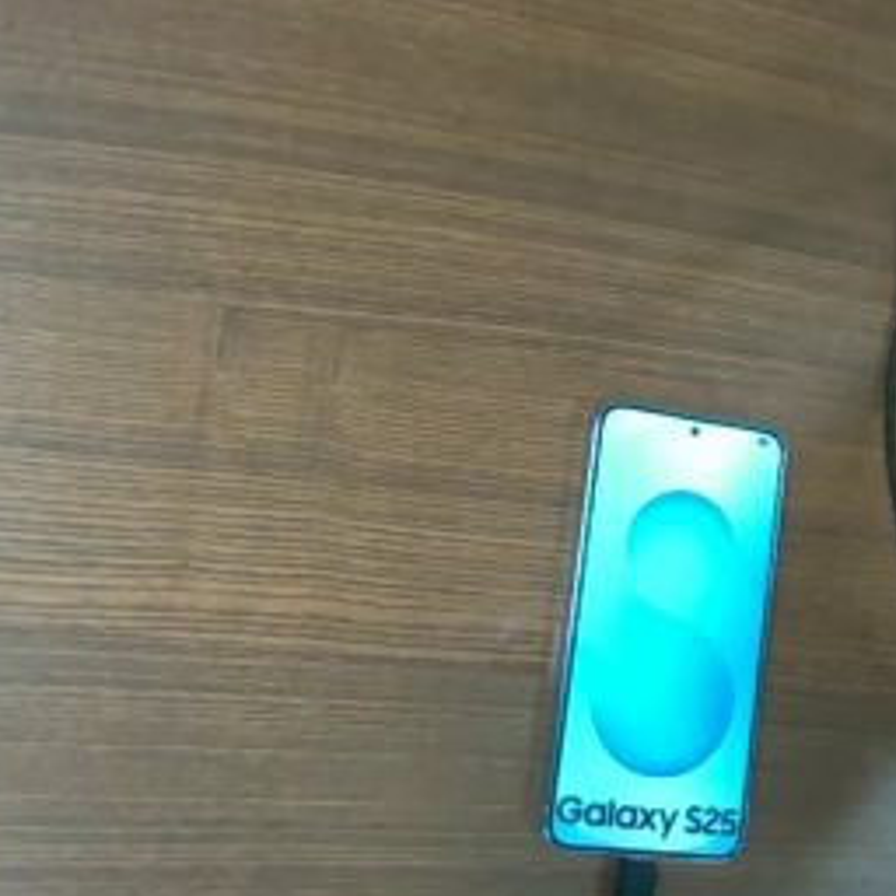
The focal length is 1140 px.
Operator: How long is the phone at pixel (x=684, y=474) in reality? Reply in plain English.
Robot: The length of the phone at pixel (x=684, y=474) is about 14.5 cm.
